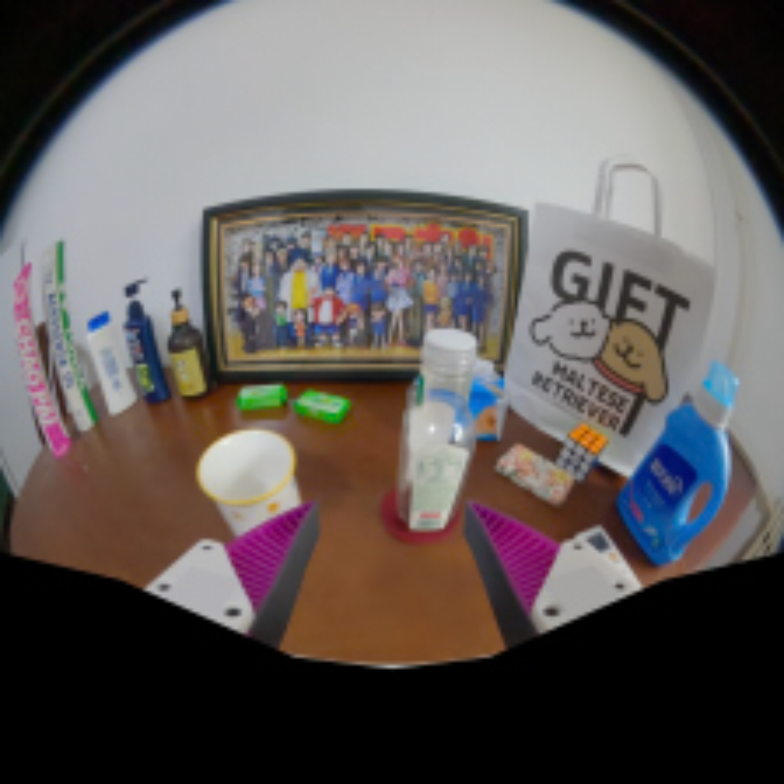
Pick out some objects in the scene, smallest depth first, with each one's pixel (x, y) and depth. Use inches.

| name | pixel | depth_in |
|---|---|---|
| clear glass bottle | [439, 432] | 8.9 |
| white paper cup | [250, 474] | 11.6 |
| red round coaster | [390, 512] | 12.6 |
| white gift bag | [610, 323] | 12.7 |
| rubik's cube | [582, 449] | 13.5 |
| brown pump bottle | [187, 351] | 17.0 |
| dark blue pump bottle | [152, 379] | 17.1 |
| green small packet | [313, 404] | 18.0 |
| green small packet | [253, 397] | 18.2 |
| framed group photo | [302, 285] | 19.5 |

